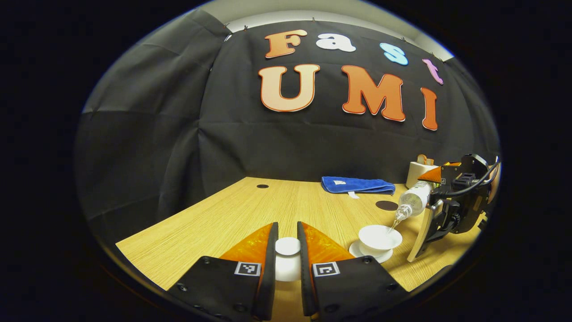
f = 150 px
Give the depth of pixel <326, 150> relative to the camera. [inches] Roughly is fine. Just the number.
27
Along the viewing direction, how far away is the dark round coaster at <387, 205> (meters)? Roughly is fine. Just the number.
0.41
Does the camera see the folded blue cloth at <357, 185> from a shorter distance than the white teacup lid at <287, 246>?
No
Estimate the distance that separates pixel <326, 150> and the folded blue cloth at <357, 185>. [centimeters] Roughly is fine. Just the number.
24
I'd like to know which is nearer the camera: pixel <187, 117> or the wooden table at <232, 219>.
wooden table at <232, 219>
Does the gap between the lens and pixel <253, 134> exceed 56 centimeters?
Yes
